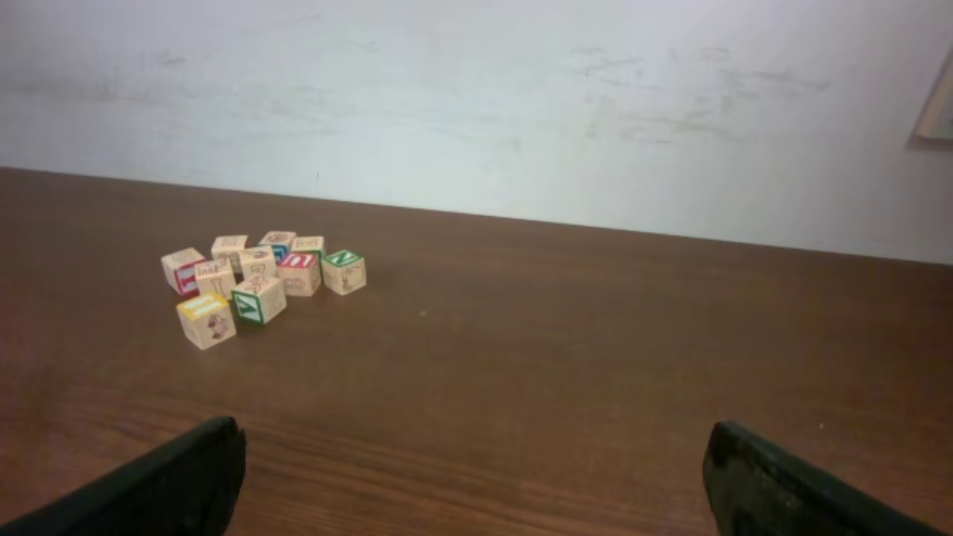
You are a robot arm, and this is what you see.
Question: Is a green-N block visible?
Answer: yes

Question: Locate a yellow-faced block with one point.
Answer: (206, 319)

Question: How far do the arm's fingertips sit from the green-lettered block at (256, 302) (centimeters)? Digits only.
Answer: 36.1

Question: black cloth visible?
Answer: no

